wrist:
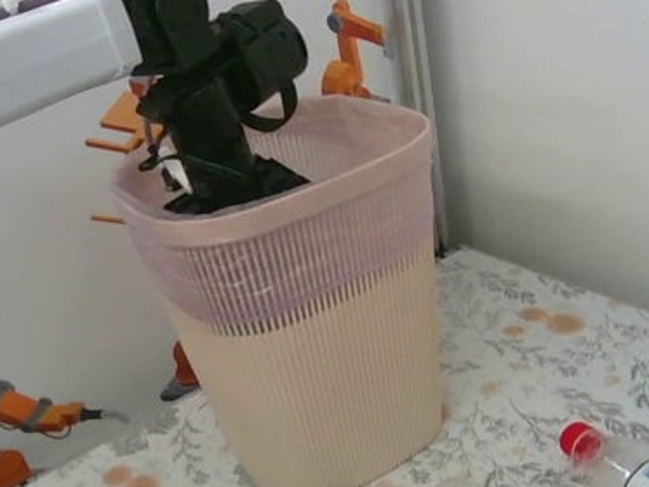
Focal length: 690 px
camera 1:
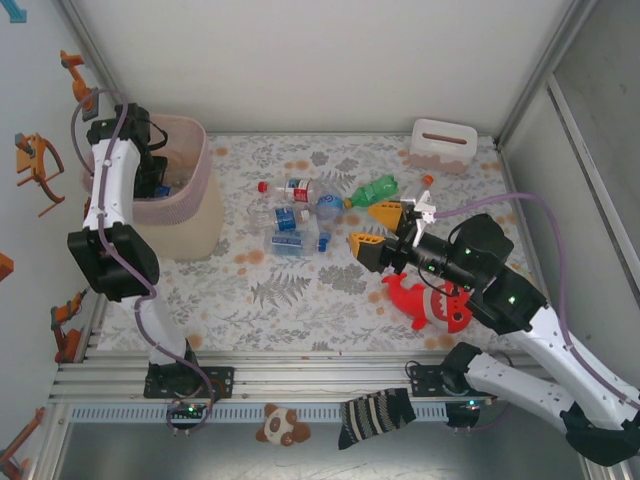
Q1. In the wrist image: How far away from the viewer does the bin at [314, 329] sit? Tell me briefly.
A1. It's about 51.1 centimeters away.

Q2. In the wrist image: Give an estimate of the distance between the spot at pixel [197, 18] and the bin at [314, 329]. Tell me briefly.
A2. approx 23.3 centimeters

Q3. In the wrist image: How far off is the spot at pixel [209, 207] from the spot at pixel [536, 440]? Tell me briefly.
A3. Estimated: 36.6 centimeters.

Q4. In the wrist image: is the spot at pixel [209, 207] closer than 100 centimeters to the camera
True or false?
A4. true

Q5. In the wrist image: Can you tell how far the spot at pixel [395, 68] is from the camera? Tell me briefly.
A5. 94.6 centimeters, roughly.

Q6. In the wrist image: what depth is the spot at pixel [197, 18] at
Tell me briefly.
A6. Somewhere near 46.5 centimeters.

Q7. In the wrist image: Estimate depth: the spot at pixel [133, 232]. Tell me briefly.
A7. It's roughly 52.2 centimeters from the lens.

